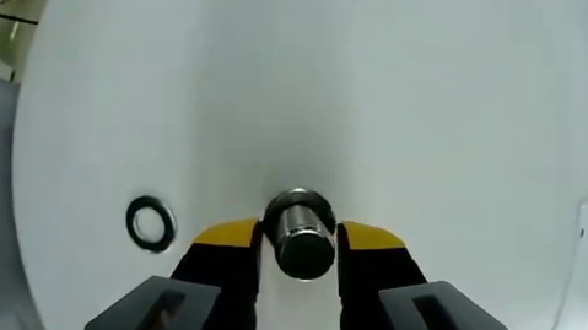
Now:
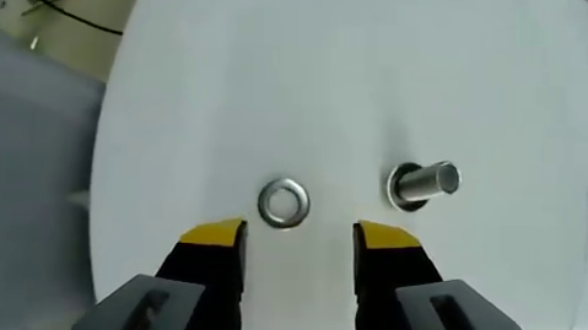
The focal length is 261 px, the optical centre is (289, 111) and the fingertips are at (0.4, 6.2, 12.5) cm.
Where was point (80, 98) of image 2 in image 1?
[1, 102]
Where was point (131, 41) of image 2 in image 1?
[47, 33]
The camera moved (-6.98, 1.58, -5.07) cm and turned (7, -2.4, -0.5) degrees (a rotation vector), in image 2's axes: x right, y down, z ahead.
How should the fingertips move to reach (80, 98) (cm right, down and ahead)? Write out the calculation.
Same point in image 1: (1, 102)
Lens distortion: too large to triangulate
Estimated depth ≈ 19.3 cm
Right of the camera ≈ -20.3 cm
Down from the camera ≈ -1.2 cm
Offset = (right, down, depth) − fingertips = (-20.3, -1.2, 19.3) − (0.4, 6.2, 12.5) = (-20.7, -7.4, 6.8) cm
Between the fingers? no
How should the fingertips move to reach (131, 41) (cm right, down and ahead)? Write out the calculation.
Same point in image 1: (47, 33)
Lens distortion: too large to triangulate
Estimated depth ≈ 22.9 cm
Right of the camera ≈ -16.4 cm
Down from the camera ≈ -7.3 cm
Offset = (right, down, depth) − fingertips = (-16.4, -7.3, 22.9) − (0.4, 6.2, 12.5) = (-16.8, -13.5, 10.4) cm
Between the fingers? no
